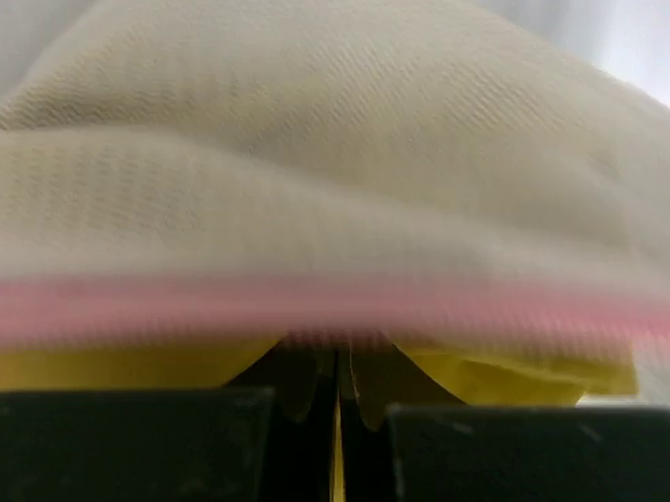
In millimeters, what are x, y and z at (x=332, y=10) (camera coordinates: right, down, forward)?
(0, -52, 113)

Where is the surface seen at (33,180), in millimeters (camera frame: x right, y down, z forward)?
(-51, -12, 88)

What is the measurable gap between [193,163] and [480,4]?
0.327 ft

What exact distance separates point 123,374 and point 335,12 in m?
0.09

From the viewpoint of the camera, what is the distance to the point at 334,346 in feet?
0.33

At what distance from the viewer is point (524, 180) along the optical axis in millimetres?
127

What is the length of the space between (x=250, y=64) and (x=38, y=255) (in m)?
0.05

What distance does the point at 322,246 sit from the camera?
9.7 cm

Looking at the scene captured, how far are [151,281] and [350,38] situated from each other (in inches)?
2.61

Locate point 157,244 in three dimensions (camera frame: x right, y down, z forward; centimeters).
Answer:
(-3.0, -0.1, 9.0)

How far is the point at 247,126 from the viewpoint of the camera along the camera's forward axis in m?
0.10

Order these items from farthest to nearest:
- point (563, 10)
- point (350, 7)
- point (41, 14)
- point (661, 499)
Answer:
point (563, 10) > point (350, 7) > point (41, 14) > point (661, 499)

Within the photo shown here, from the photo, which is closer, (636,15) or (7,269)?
(7,269)

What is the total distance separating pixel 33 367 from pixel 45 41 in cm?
5.8

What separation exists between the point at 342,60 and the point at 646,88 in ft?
0.63

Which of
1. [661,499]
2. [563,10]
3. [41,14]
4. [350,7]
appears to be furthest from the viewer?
[563,10]

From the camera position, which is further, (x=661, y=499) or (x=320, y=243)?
(x=320, y=243)

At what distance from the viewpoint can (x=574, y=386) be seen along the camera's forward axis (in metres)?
0.13

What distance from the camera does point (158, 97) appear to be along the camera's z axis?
9.7 cm

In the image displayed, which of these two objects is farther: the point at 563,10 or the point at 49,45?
the point at 563,10

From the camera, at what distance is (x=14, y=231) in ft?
0.28

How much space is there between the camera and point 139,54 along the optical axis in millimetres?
94

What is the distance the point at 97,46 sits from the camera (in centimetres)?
9.0
